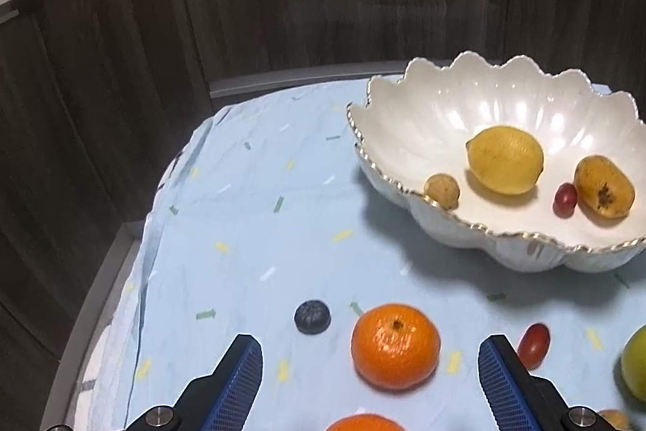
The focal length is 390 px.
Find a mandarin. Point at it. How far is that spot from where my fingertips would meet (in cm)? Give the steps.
Where the fingertips would meet: pixel (369, 342), depth: about 13.1 cm
Mandarin: pixel (393, 342), depth: about 18.1 cm
Ahead = object depth - fingertip depth = 18.1 - 13.1 = 5.0 cm
Right of the fingertips: about 1.2 cm
Down from the fingertips: about 1.4 cm
Total distance = sqrt(ahead^2 + right^2 + down^2) = sqrt(5.0^2 + 1.2^2 + 1.4^2) = 5.3 cm
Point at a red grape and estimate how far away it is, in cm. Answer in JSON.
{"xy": [536, 342], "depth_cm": 19.6}
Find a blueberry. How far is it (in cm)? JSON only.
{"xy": [313, 314], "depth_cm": 22.0}
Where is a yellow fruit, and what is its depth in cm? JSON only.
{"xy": [504, 156], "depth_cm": 26.3}
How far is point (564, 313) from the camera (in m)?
0.221
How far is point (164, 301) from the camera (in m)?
0.239
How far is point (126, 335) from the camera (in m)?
0.218
